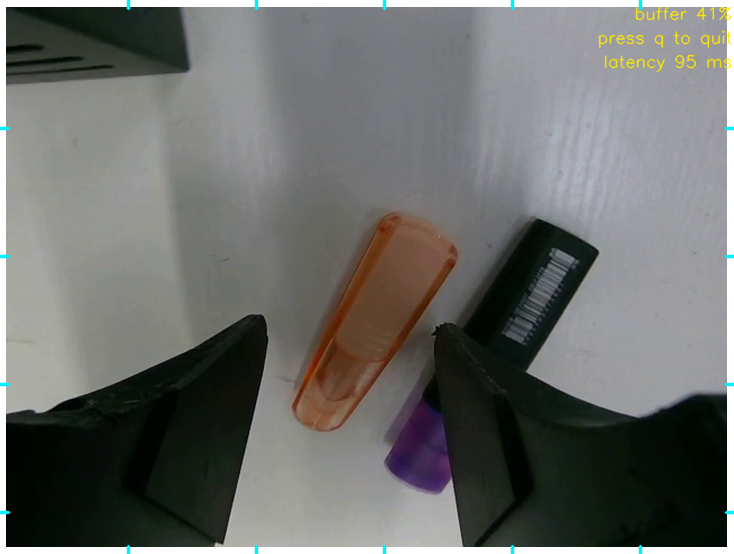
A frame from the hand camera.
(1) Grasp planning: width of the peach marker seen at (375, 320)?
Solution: About 2.5 cm.
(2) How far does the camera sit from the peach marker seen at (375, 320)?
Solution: 14.3 cm or so.
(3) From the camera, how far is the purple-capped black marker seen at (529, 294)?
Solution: Somewhere near 14.0 cm.
